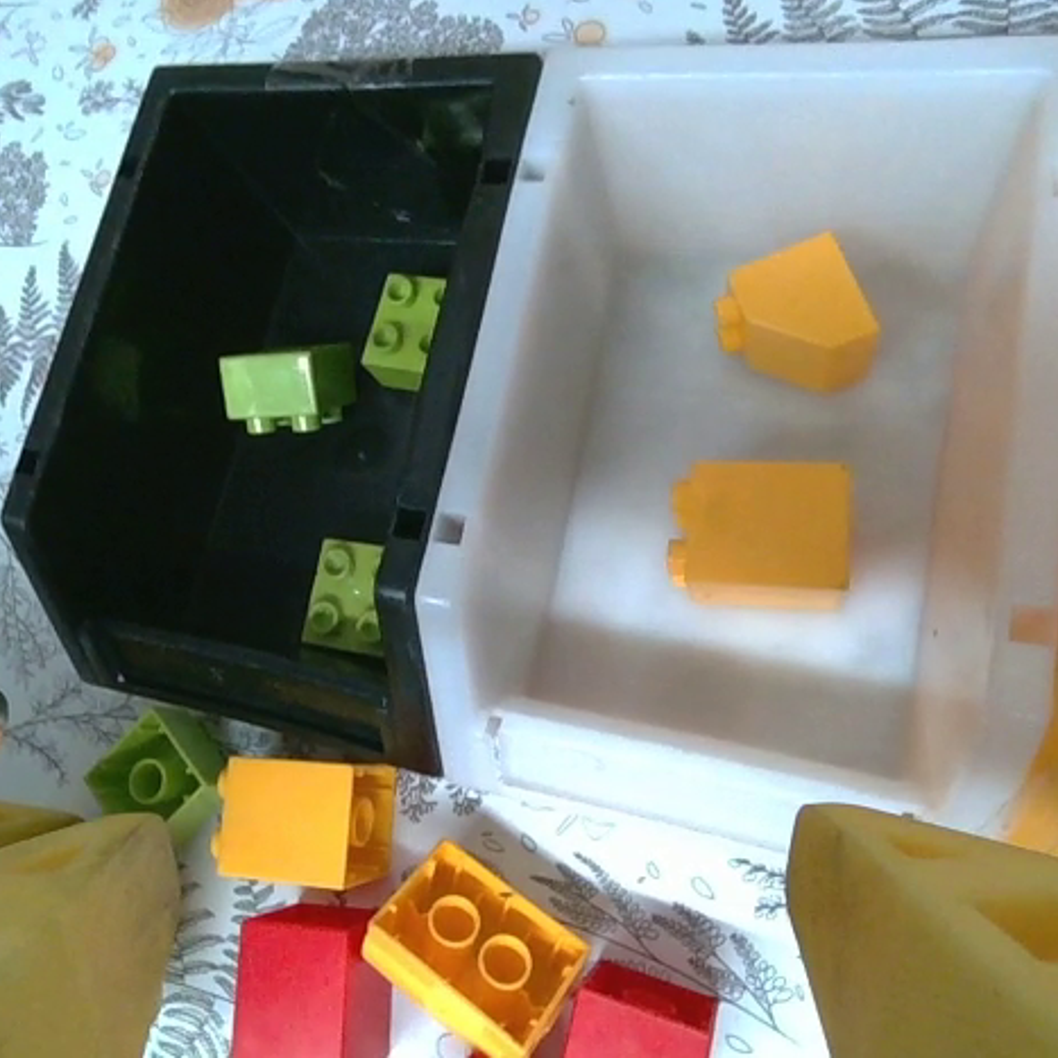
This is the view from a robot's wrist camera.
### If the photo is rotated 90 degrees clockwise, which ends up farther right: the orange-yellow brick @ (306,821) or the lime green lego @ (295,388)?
the lime green lego

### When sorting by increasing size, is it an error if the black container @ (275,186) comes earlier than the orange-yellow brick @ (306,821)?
yes

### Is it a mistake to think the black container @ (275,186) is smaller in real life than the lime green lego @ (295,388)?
yes

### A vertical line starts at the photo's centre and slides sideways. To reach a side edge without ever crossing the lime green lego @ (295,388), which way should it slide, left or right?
right

